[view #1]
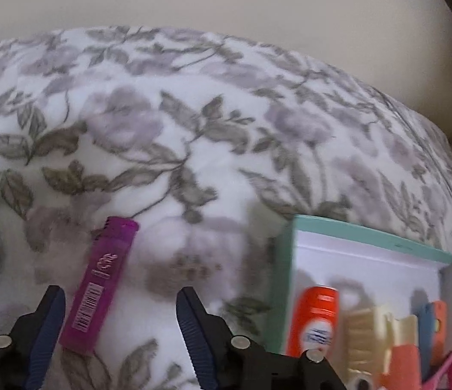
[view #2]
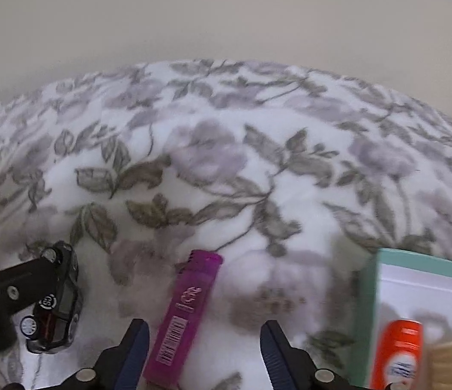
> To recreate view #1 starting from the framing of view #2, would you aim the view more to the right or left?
right
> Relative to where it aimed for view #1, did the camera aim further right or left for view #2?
left
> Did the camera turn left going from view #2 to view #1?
no
